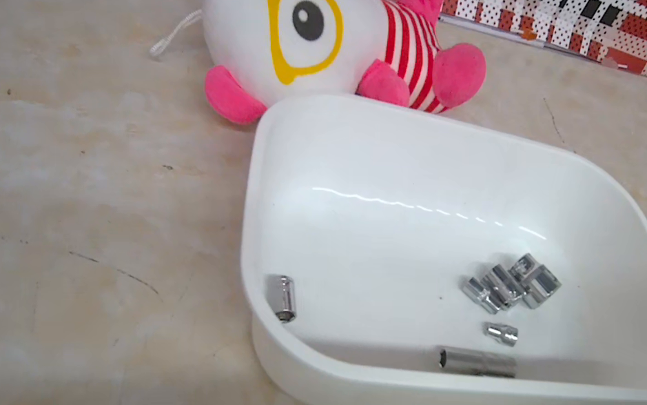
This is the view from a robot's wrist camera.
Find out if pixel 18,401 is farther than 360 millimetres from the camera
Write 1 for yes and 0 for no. 0
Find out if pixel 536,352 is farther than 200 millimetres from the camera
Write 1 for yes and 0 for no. 1
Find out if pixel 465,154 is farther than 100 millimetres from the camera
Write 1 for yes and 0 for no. 1
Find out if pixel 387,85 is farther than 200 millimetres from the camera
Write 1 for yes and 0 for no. 1
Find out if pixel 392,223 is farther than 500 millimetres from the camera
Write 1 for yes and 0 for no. 0
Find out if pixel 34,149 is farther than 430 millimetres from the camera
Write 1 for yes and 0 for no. 0
